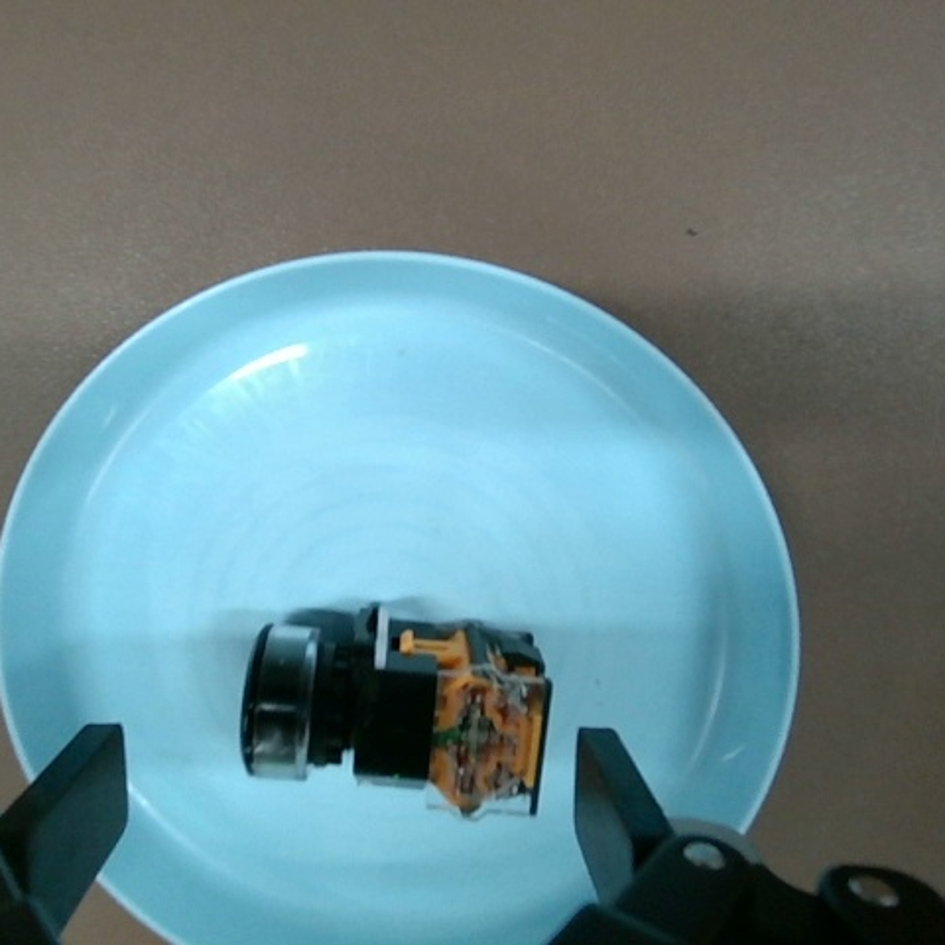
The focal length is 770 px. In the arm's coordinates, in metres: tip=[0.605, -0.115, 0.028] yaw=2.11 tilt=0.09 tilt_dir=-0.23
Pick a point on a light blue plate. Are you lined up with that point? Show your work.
Light blue plate: at (428, 434)
Where the gripper would land: (351, 764)
Error right in the image ≈ 0.017 m
Error up in the image ≈ 0.070 m
Image right, in the arm's axes = (cos(yaw), sin(yaw)) = (cos(2.11), sin(2.11)) = (-0.513, 0.858)
Image up, in the arm's axes = (-sin(yaw), cos(yaw)) = (-0.858, -0.513)
Move = error right * image right + error up * image up = 0.017 * (-0.513, 0.858) + 0.070 * (-0.858, -0.513) = (-0.069, -0.021) m
New position = tip + move = (0.605, -0.115) + (-0.069, -0.021) = (0.536, -0.136) m
Length of the move = sqrt((-0.069)^2 + (-0.021)^2) = 0.072 m
Lined up (within 0.02 m)? 0.072 >= 0.02, so no
